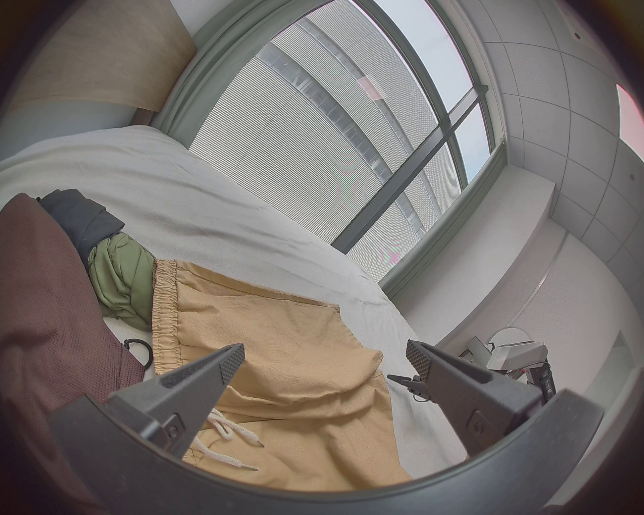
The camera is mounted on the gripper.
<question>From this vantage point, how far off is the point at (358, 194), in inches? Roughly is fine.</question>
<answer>Approx. 55 in</answer>
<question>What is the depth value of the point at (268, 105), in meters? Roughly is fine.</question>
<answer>Approx. 0.81 m</answer>
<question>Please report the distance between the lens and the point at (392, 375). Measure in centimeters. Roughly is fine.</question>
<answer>Approx. 39 cm</answer>
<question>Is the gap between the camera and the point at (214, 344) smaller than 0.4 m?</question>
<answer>Yes</answer>
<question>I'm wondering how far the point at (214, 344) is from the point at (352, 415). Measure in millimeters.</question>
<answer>Approx. 248 mm</answer>
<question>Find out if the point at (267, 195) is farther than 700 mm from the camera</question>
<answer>Yes</answer>
